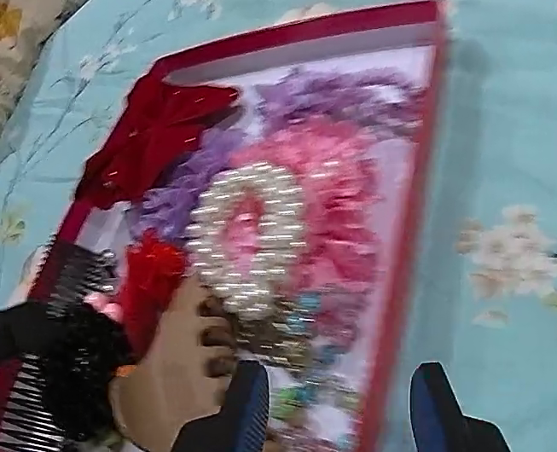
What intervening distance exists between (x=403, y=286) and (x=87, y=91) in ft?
1.23

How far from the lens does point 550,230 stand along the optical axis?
0.19 metres

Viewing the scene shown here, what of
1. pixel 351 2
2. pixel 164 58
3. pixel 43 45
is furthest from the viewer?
pixel 43 45

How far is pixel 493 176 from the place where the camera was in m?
0.22

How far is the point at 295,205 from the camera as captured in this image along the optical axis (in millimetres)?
197

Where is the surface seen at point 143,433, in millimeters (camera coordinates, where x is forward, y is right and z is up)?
(184, -52, -78)

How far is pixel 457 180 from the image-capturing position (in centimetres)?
22.4

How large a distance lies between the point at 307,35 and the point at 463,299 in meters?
0.19

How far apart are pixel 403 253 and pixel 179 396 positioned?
3.98 inches

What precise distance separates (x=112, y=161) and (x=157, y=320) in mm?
97

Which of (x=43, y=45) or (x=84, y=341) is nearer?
(x=84, y=341)

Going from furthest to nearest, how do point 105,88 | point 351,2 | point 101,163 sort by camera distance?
1. point 105,88
2. point 351,2
3. point 101,163

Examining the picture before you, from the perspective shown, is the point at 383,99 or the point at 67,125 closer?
the point at 383,99

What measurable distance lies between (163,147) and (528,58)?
0.650 feet

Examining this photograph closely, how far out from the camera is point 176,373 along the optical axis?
0.20 metres

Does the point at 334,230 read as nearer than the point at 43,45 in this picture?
Yes

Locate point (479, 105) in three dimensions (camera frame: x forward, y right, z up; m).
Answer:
(0.243, 0.099, 0.061)

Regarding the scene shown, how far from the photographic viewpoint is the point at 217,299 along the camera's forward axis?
0.21 m

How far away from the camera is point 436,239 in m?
0.21

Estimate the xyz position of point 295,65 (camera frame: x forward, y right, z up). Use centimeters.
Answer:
(32.3, 1.0, 10.2)

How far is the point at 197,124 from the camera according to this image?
312mm

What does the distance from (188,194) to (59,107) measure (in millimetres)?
292

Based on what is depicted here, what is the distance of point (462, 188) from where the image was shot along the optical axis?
0.22 metres
